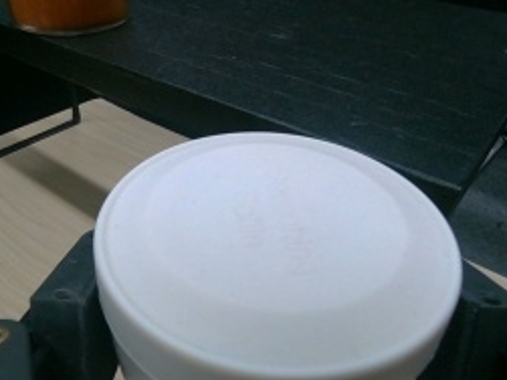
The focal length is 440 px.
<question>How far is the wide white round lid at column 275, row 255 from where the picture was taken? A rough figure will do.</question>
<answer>approx. 3 in</answer>
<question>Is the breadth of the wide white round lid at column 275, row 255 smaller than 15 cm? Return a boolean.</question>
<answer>true</answer>
